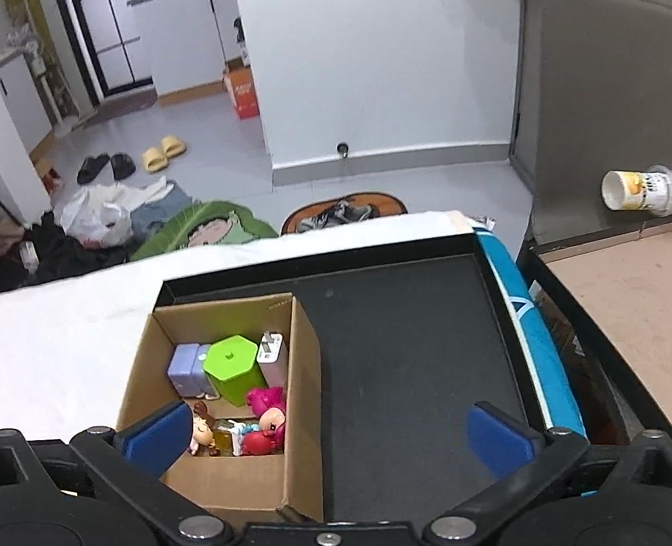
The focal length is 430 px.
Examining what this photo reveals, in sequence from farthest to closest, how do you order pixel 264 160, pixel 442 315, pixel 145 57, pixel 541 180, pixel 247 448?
pixel 145 57
pixel 264 160
pixel 541 180
pixel 442 315
pixel 247 448

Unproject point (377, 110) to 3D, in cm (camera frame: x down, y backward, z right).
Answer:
(-58.7, -146.0, 15.1)

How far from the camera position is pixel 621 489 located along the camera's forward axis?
0.183ft

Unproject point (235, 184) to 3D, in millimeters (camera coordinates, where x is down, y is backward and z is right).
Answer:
(-355, -1657, -401)

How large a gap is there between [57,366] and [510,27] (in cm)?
158.7

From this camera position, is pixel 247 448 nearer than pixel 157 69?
Yes

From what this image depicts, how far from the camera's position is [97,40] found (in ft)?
8.370

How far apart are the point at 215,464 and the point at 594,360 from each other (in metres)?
0.437

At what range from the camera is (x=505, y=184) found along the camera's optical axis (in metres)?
1.487

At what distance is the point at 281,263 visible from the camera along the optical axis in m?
0.540

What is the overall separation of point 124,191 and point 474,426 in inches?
75.07

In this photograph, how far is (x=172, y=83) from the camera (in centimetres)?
240.3

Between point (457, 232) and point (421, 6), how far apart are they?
1040 millimetres

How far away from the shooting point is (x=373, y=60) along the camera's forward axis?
4.362 feet

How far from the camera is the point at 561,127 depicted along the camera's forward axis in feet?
1.876

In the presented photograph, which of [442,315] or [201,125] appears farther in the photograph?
[201,125]

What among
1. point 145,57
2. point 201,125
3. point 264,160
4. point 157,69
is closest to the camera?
point 264,160

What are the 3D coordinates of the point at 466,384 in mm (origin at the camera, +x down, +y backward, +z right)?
(112, -414, 135)

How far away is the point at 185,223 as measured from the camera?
148.6 centimetres

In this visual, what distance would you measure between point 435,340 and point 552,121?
398 mm

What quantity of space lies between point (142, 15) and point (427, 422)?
2700 millimetres

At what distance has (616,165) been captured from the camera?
0.594 m
